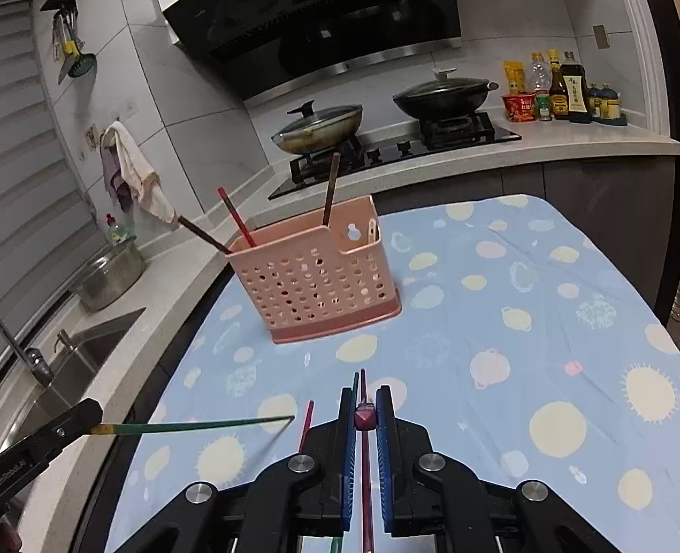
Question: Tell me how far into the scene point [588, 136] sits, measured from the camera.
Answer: 67.3 cm

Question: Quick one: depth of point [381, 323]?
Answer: 40.7 cm

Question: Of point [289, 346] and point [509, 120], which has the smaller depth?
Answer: point [289, 346]

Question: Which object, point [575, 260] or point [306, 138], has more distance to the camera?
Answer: point [306, 138]

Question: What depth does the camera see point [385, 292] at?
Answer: 40.6 cm

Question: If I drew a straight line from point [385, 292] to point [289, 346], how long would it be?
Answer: 14.5 cm

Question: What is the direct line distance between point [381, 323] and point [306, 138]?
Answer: 74.2 cm

